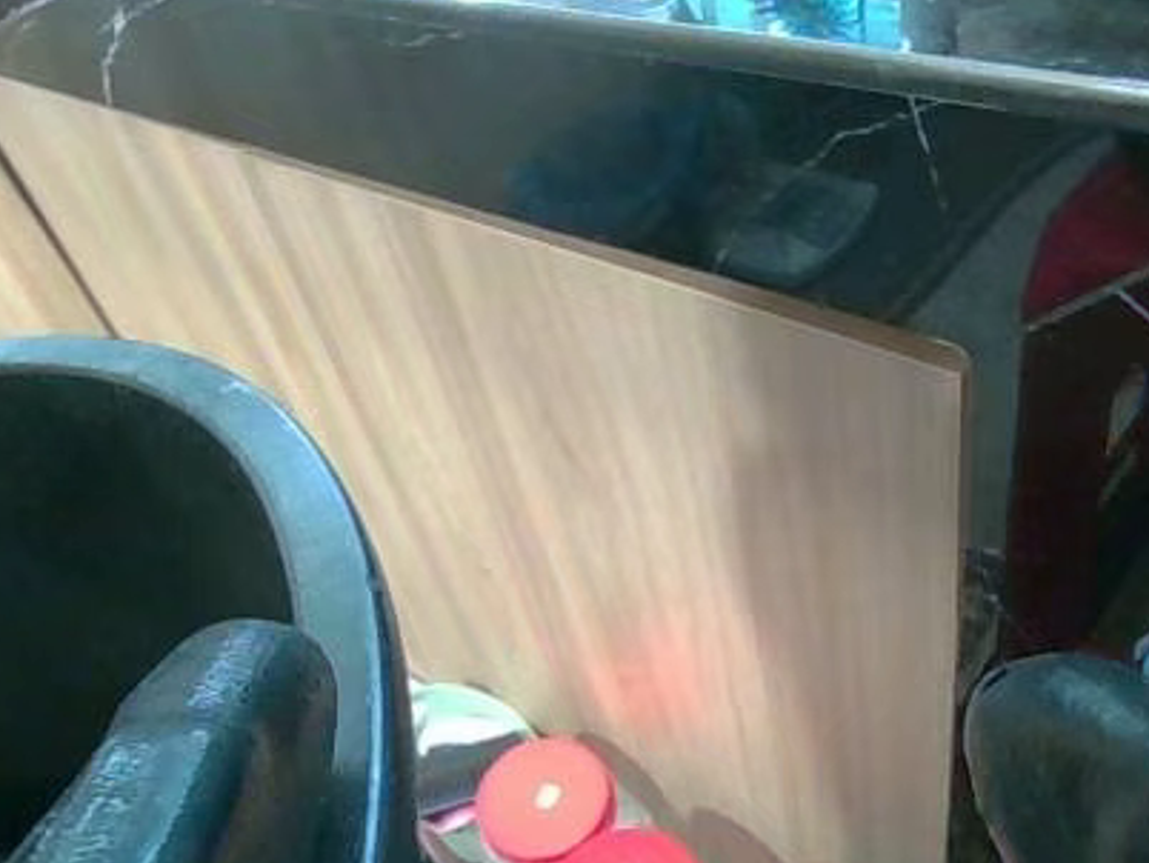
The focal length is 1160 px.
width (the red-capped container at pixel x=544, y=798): 0.109 meters
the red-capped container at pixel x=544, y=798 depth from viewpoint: 0.882 meters
